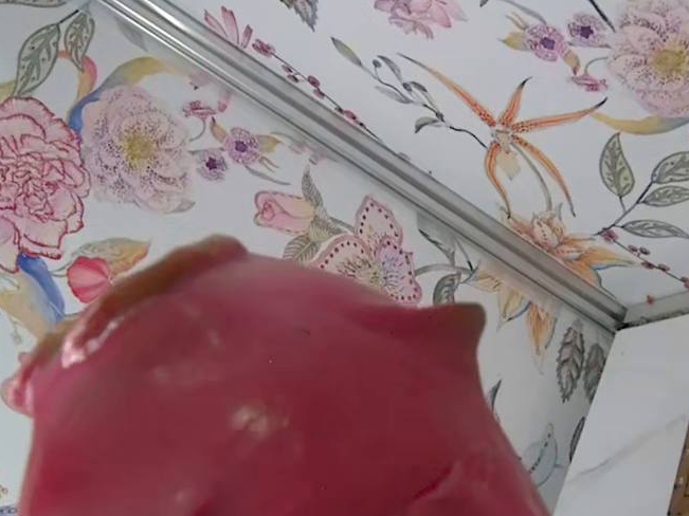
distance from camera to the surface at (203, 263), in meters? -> Around 0.110 m.
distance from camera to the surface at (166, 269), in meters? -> Around 0.109 m.
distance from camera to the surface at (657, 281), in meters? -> Around 0.810 m.
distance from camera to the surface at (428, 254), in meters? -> Around 0.871 m.
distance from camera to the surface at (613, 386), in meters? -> Around 0.802 m.
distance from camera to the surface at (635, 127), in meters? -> Around 0.638 m.
